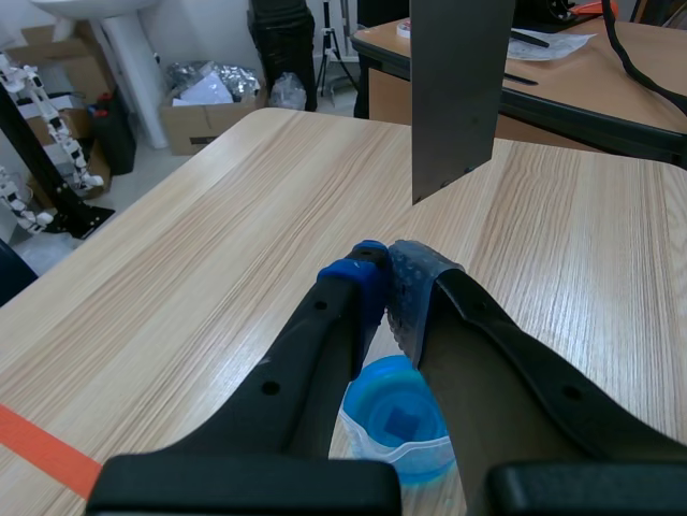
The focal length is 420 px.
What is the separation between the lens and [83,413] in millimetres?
316

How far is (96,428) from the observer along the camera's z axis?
0.31 m

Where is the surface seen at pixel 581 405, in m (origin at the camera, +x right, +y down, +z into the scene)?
(0.035, 0.021, 0.062)

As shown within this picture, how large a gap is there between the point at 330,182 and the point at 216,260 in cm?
17.6

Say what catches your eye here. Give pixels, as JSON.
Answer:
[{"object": "blue beaker", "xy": [392, 420]}]

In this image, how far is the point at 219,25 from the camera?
7.594 feet

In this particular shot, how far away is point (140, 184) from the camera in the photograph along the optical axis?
208.1cm

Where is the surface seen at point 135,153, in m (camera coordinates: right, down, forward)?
(-1.162, -0.617, 2.302)

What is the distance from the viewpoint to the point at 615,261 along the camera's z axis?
39.3 centimetres

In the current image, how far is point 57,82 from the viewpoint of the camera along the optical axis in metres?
2.11

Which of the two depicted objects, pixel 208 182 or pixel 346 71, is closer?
pixel 208 182

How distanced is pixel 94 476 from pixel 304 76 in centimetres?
236.9

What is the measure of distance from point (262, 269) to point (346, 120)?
32.9cm

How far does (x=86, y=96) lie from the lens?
7.164 ft

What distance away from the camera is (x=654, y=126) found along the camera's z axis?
0.53 meters

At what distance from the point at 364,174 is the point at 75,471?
410mm

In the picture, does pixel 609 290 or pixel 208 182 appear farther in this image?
pixel 208 182

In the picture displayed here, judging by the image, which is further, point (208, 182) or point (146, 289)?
point (208, 182)
